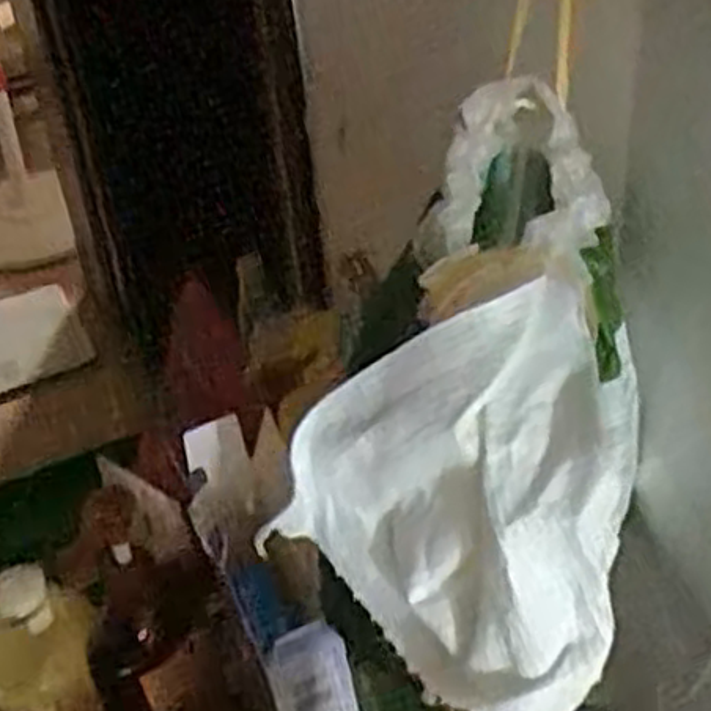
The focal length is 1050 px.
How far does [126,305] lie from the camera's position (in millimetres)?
2046

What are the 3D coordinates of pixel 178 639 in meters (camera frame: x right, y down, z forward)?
(-0.099, 0.159, 0.602)

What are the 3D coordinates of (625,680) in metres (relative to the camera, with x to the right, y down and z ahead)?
(0.133, 0.159, 0.519)

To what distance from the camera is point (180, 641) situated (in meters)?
0.602

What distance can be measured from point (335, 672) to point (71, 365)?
1.647 metres

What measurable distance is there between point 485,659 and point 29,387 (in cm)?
190.3

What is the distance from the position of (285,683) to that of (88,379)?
164.4 cm

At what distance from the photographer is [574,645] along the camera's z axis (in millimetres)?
344

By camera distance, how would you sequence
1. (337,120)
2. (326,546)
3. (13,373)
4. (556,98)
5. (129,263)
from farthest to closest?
(13,373) → (129,263) → (337,120) → (326,546) → (556,98)

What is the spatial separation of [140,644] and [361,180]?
0.446 meters

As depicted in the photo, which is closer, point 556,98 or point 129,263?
point 556,98

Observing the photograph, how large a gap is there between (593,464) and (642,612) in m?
0.216

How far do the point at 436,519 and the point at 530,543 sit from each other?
5.1cm

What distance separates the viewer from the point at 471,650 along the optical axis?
0.364m

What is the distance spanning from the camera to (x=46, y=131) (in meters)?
2.546

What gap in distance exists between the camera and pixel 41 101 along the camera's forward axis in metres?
2.490

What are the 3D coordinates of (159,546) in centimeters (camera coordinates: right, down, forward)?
(-11.5, 11.3, 63.1)

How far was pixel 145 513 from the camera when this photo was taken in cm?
63.2

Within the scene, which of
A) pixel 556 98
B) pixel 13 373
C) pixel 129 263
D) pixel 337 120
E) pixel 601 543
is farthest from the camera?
pixel 13 373

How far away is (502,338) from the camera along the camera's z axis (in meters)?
0.342

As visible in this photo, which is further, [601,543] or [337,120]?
[337,120]

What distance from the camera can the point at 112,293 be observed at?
2.037 metres

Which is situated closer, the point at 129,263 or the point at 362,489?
the point at 362,489
